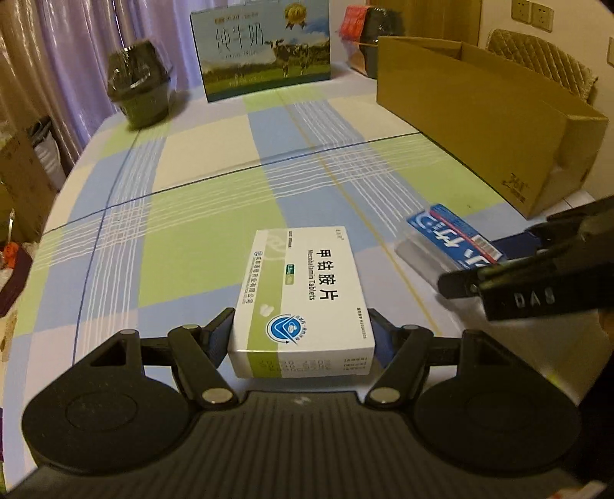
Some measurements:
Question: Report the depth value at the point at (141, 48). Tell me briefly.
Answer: Estimated at 14.4 in.

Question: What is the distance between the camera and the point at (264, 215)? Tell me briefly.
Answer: 11.1 in.

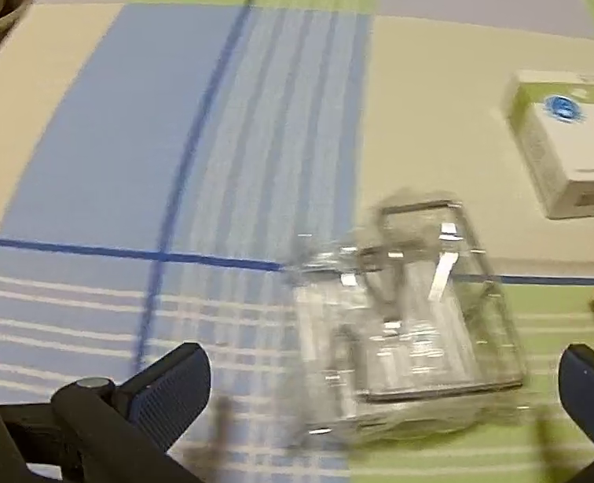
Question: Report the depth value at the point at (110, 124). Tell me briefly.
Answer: Estimated at 10.1 in.

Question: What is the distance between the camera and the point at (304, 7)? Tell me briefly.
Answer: 12.5 in.

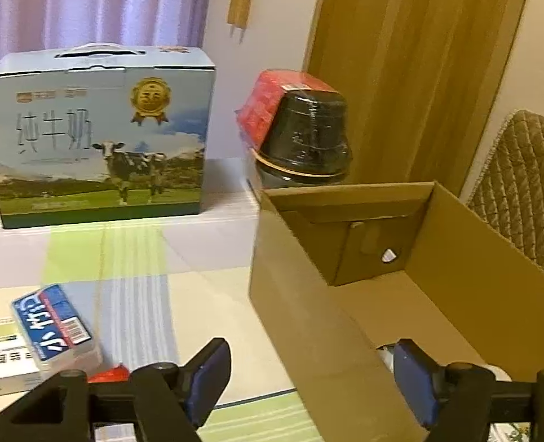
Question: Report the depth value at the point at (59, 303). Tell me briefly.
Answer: Estimated at 12.6 in.

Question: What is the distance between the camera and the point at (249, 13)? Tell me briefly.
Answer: 35.9 in.

